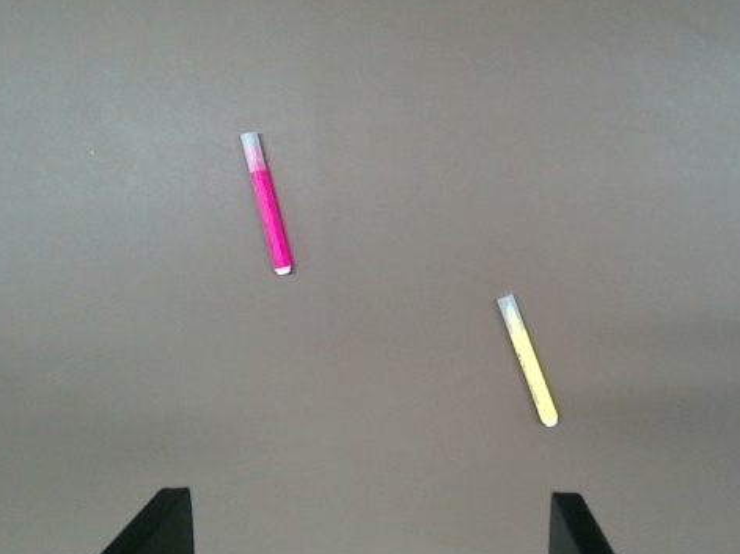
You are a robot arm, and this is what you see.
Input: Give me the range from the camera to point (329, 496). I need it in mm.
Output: I'd say 600 millimetres.
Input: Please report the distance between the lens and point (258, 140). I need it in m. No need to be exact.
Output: The camera is 0.57 metres from point (258, 140).
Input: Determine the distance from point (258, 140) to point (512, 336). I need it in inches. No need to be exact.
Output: I get 12 inches.
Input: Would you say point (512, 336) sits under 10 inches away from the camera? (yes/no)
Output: no
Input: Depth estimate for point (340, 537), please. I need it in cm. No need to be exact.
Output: 60 centimetres or so.
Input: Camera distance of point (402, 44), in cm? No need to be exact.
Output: Somewhere near 54 centimetres.
